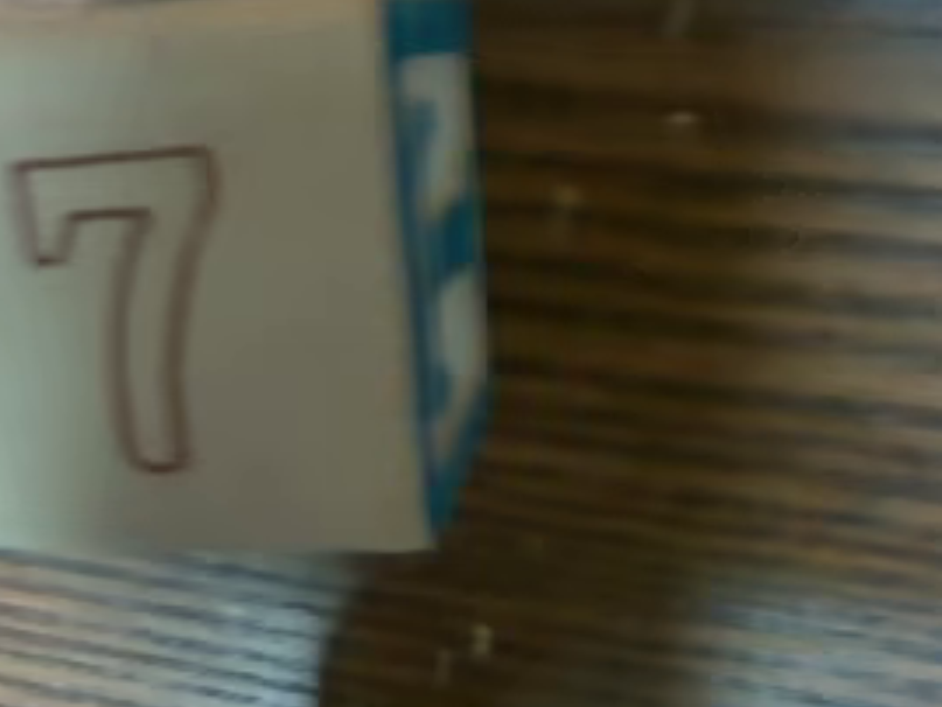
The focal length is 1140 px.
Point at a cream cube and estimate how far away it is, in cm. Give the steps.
Position in the image: (169, 197)
Edges: (149, 7), (183, 549)
Size in pixels = sqrt((183 - 149)^2 + (549 - 7)^2) = 543 px
Physical size ≈ 2.9 cm
Depth = focal length * physical size / size in pixels = 1140 * 2.9 / 543 = 6.1 cm
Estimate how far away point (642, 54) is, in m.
0.08
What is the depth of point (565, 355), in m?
0.09
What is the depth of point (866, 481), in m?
0.09
